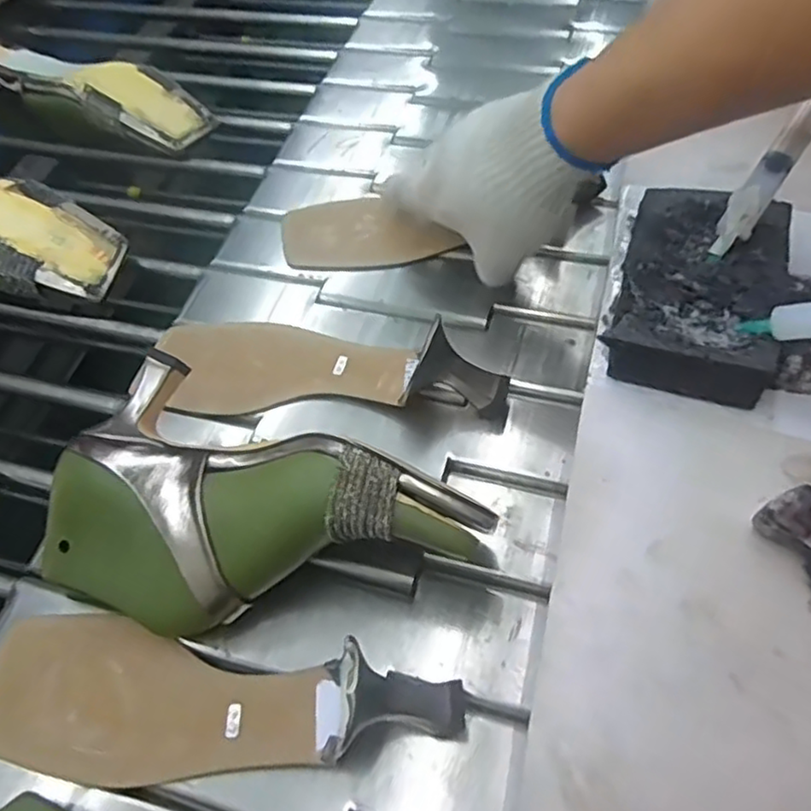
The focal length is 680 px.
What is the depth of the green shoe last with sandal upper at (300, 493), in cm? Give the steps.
Opposite edges: (128, 397), (495, 562)
True size ≈ 20.5 cm
Size in pixels = sqrt((495 - 128)^2 + (562 - 397)^2) = 402 px
Depth = focal length * true size / size in pixels = 680 * 20.5 / 402 = 34.7 cm
